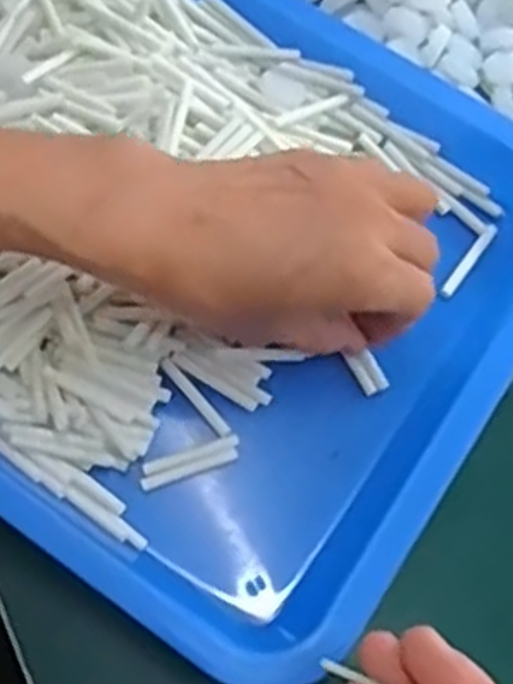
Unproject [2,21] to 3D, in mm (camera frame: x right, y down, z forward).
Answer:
(-111, -140, 418)

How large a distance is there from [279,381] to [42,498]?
11.0cm

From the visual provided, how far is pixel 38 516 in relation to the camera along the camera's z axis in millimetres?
377

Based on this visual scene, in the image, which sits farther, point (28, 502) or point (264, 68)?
point (264, 68)

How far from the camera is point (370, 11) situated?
0.477m

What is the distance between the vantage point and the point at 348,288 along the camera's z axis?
1.163 ft

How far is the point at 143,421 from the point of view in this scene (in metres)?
0.401

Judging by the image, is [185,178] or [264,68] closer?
[185,178]

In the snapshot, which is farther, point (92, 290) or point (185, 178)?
point (92, 290)

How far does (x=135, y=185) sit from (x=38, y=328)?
0.280ft

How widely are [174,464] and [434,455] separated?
0.101 m

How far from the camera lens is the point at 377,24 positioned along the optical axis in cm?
46.9

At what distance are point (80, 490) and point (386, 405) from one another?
5.18 inches

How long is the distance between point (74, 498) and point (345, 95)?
0.706 ft

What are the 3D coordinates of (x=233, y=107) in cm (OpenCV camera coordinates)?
(-1.1, -10.4, 43.7)

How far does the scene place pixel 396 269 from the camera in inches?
14.12

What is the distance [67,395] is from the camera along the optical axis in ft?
1.292

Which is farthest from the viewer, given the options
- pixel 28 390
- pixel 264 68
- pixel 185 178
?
pixel 264 68

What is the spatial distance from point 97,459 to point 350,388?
0.360ft

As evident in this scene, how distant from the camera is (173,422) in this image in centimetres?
40.6

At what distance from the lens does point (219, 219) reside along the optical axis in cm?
34.3

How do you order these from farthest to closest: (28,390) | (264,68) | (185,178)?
(264,68) > (28,390) > (185,178)

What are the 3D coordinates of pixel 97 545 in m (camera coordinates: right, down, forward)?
(-0.062, 0.078, 0.381)
